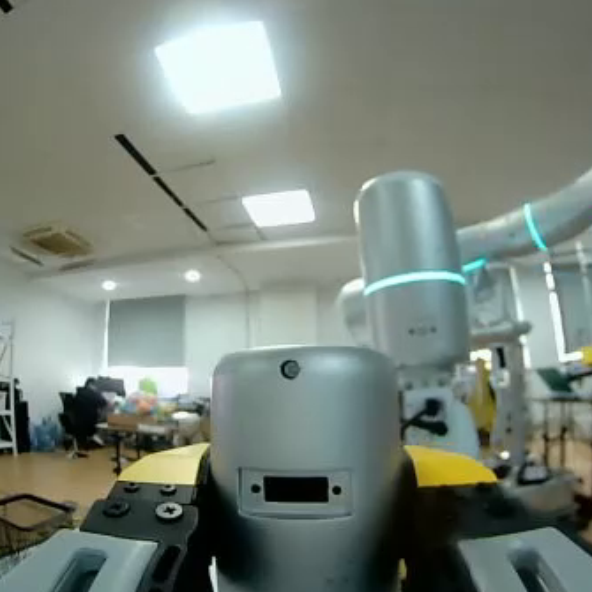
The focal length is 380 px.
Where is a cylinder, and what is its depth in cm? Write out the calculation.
Pixel: (405, 223)
Edge pixels: (364, 277), (460, 264)
Size in pixels = sqrt((460 - 364)**2 + (277 - 264)**2) = 97 px
True size ~ 9.0 cm
Distance from the camera = focal length * true size / size in pixels = 380 * 9.0 / 97 = 35.3 cm
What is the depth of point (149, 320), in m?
5.247
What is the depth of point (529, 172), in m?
2.960
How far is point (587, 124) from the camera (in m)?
2.198
